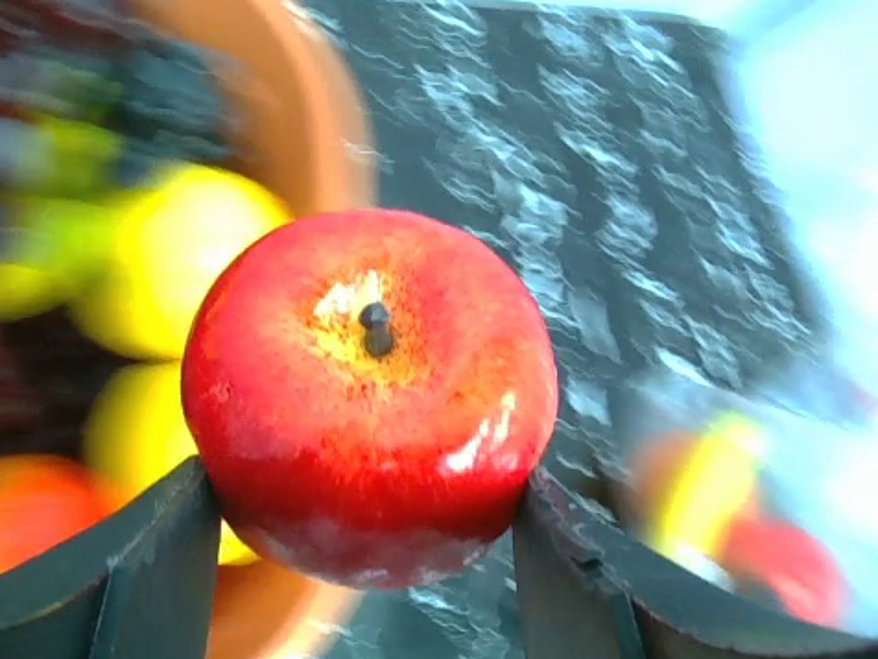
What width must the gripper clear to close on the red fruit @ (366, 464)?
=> Approximately 0.067 m.
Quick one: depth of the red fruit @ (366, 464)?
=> Approximately 0.117 m.
